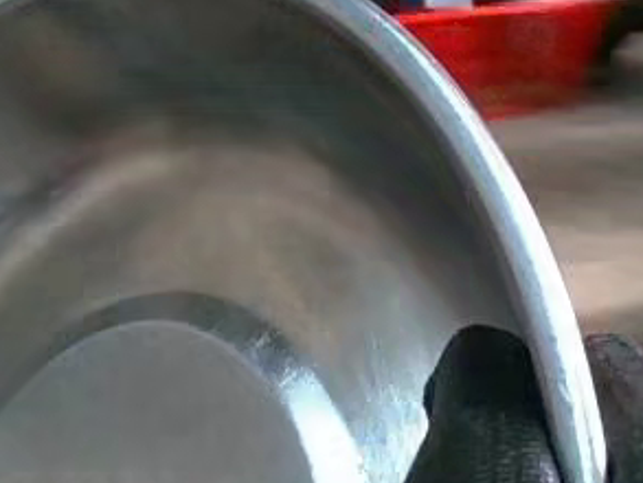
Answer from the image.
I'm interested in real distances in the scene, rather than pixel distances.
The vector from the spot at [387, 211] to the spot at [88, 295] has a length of 0.064 m.
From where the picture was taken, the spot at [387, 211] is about 0.125 m away.
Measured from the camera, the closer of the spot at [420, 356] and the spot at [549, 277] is the spot at [549, 277].
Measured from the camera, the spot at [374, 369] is 0.126 m away.
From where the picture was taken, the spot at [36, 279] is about 0.171 m away.
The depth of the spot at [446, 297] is 0.118 m.
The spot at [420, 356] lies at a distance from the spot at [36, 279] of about 0.081 m.
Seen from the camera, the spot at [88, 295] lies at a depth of 0.164 m.
